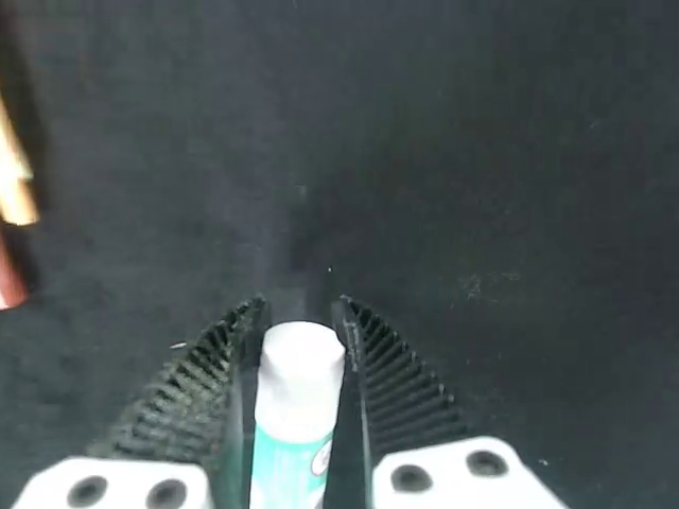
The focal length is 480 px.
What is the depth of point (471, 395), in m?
0.15
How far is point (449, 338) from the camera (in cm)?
14.7
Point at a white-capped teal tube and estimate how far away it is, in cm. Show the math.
Location: (298, 396)
Edge pixels: (255, 413), (336, 419)
Size in pixels = sqrt((336 - 255)**2 + (419 - 413)**2) = 81 px
Actual size ~ 2.2 cm
Depth = focal length * actual size / size in pixels = 480 * 2.2 / 81 = 13.0 cm
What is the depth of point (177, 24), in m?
0.12
